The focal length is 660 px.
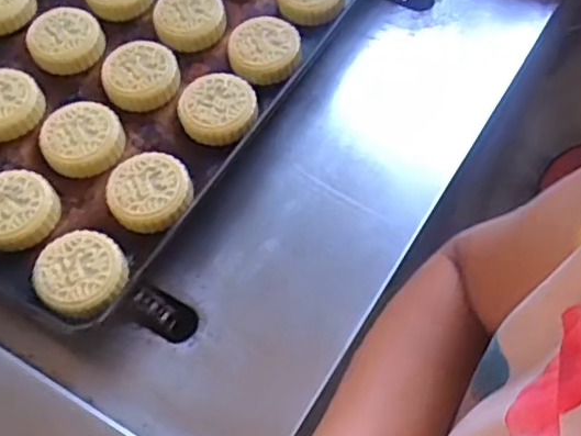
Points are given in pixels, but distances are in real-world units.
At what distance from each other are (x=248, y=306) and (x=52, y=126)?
248mm

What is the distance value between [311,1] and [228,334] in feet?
1.190

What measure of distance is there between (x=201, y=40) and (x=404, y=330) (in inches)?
18.05

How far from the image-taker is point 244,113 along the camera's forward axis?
24.69 inches

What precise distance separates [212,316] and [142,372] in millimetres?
74

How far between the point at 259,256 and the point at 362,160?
14.0 centimetres

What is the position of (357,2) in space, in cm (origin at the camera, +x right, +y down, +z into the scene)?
(7.5, -23.3, 72.5)

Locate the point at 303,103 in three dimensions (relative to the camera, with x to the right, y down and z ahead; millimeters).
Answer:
(16, -116, 684)

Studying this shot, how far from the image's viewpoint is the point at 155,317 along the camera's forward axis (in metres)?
0.576

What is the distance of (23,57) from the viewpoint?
2.309 feet

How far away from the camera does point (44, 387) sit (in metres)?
0.499

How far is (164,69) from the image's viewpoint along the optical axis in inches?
26.21

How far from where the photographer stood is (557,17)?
78.2 cm

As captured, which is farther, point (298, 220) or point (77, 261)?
point (298, 220)

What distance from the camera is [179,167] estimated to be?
1.969ft

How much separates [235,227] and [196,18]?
230mm

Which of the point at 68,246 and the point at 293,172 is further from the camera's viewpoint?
the point at 293,172

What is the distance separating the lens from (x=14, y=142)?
0.657 m

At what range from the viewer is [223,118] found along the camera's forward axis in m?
0.625

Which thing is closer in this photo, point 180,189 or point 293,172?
point 180,189

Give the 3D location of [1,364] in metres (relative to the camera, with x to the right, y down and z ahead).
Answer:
(-0.218, 0.112, 0.512)
